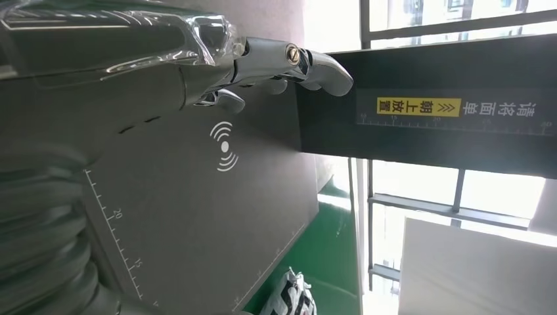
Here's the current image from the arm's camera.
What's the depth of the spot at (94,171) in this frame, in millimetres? 201 millimetres
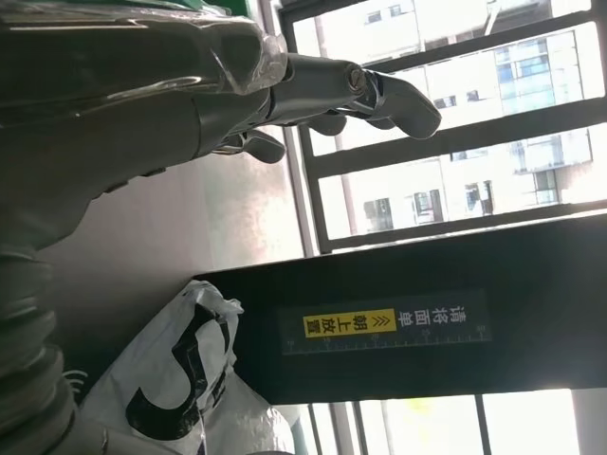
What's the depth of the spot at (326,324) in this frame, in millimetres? 419 millimetres
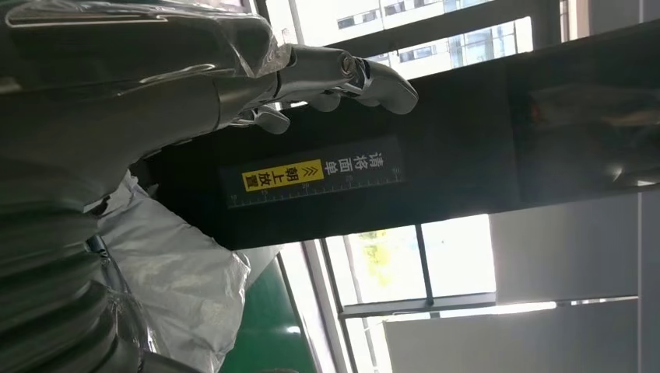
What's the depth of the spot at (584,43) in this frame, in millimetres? 299 millimetres
